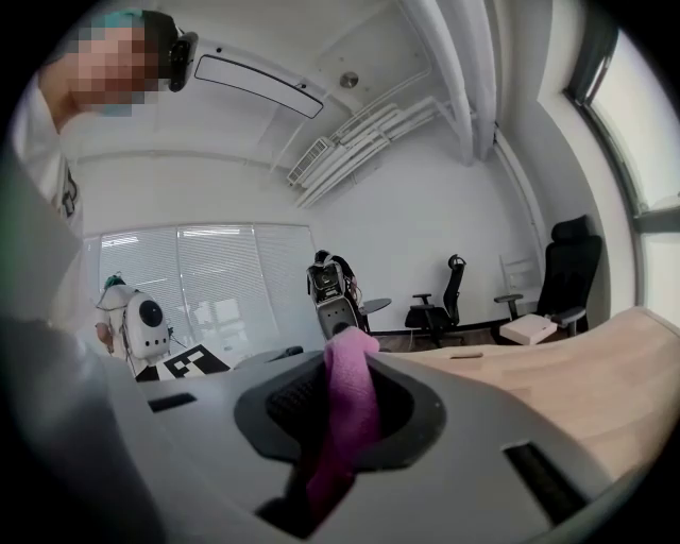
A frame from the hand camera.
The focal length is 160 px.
Range to point [321, 153]? 1.90m
Looking at this photo, what's the depth of point [470, 208]? 1.52m
Depth estimate for point [243, 147], please. 1.88m
In this picture, how far from the camera is point [205, 226]? 1.79m
